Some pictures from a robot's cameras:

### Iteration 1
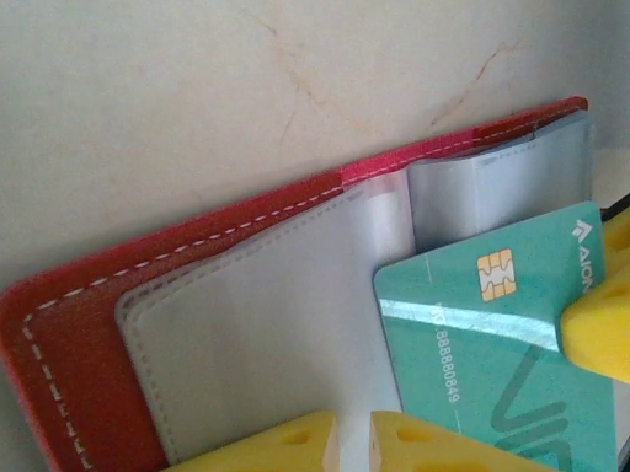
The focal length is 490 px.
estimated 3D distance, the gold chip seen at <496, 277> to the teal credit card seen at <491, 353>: 1.9 cm
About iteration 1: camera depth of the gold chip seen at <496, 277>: 10.4 cm
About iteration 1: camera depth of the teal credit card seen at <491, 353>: 10.9 cm

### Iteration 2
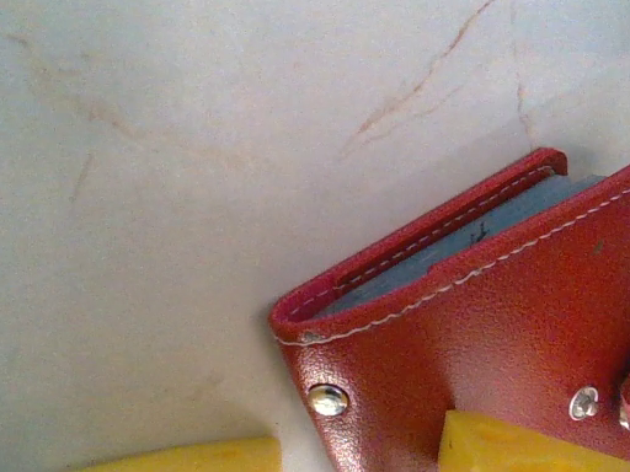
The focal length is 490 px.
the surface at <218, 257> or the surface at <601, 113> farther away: the surface at <601, 113>
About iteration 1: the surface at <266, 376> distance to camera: 8.5 cm
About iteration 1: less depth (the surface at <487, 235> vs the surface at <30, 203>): the surface at <30, 203>
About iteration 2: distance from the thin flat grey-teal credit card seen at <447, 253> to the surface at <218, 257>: 3.5 cm
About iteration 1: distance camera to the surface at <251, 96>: 8.0 cm
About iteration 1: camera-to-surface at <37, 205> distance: 6.3 cm
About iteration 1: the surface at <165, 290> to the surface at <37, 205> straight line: 2.0 cm
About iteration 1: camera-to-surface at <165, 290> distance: 7.1 cm
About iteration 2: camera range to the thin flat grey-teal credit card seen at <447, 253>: 7.5 cm
